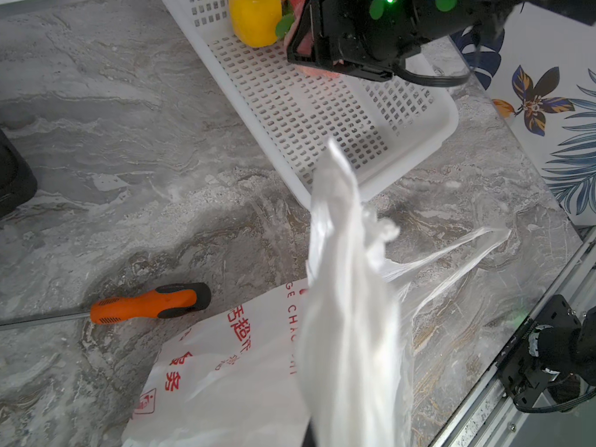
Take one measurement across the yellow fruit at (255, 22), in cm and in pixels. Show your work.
Real size ~ 6.1 cm
Endpoints: (232, 22), (278, 22)
Size in pixels = 278 - 232 = 46 px
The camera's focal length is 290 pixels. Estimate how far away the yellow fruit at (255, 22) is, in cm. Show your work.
Depth = focal length * real size / size in pixels = 290 * 6.1 / 46 = 38.5 cm
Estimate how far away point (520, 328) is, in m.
0.493
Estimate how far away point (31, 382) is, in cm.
28.1
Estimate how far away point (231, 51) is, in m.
0.423
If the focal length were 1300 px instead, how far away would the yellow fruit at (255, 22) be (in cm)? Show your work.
Depth = focal length * real size / size in pixels = 1300 * 6.1 / 46 = 172.4 cm
